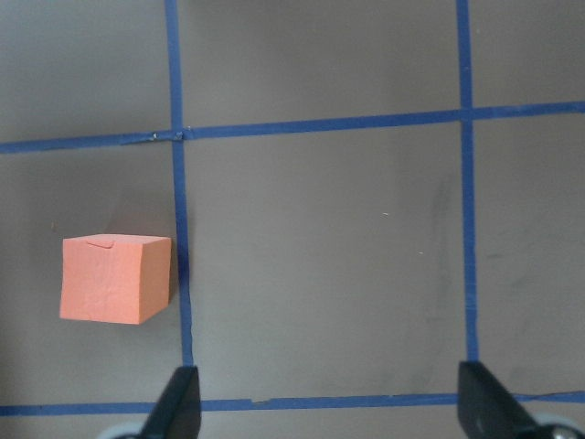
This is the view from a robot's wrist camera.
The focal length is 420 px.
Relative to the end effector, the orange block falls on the left.
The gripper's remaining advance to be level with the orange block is 14.7 cm.
